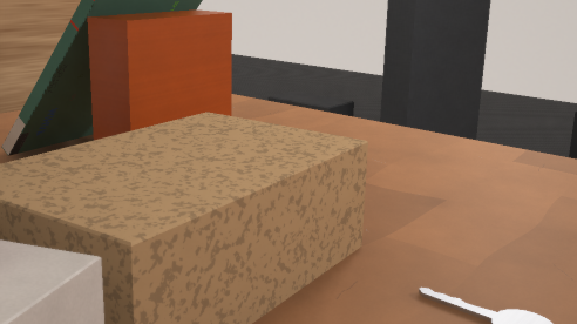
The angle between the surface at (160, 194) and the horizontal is 0°.
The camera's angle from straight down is 74°.
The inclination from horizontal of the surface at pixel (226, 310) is 90°.
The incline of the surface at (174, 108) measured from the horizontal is 90°.
